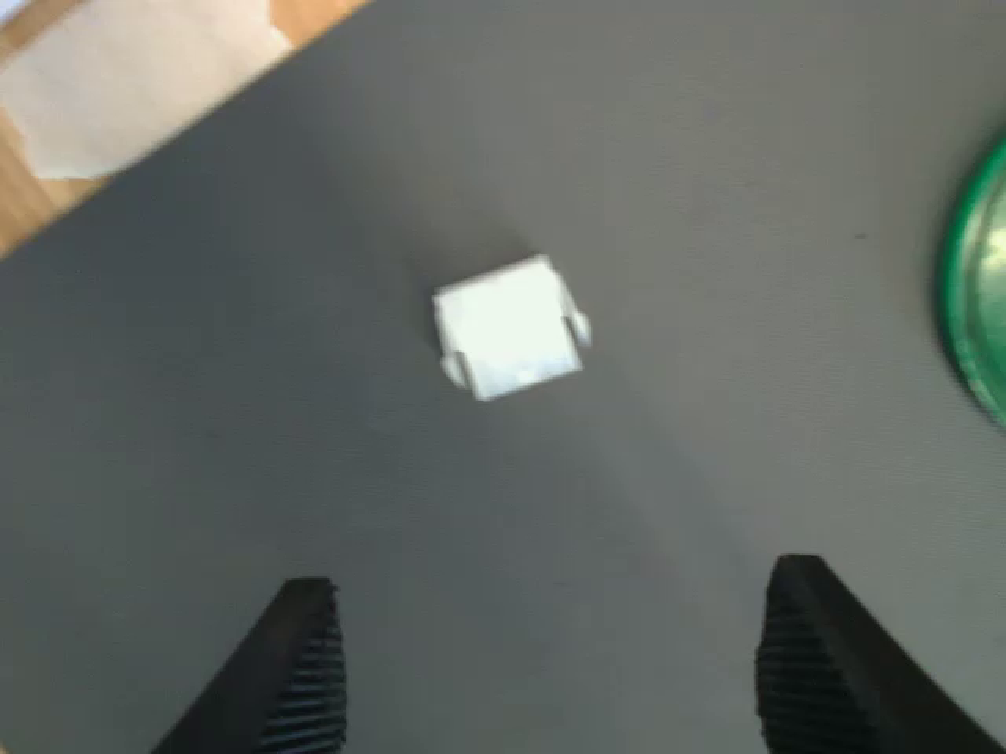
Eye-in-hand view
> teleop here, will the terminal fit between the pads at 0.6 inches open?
No.
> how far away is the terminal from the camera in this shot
7.8 inches.
